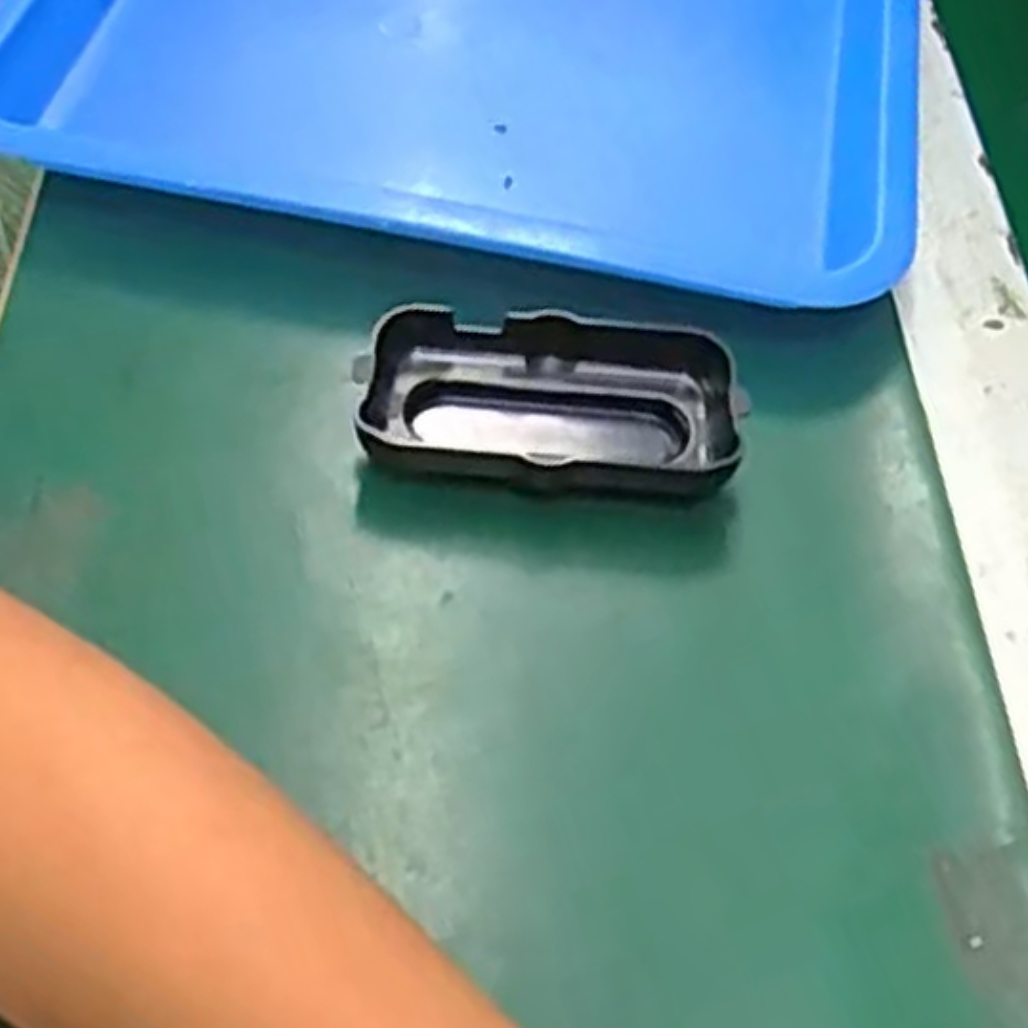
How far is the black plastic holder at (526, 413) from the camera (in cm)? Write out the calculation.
Opposite edges: (365, 381), (739, 423)
Actual size ≈ 11.3 cm
Size in the image = √((739 − 365)² + (423 − 381)²) = 376 px
Focal length ≈ 1310 px
Depth = focal length × actual size / size in the image = 1310 × 11.3 / 376 = 39.4 cm
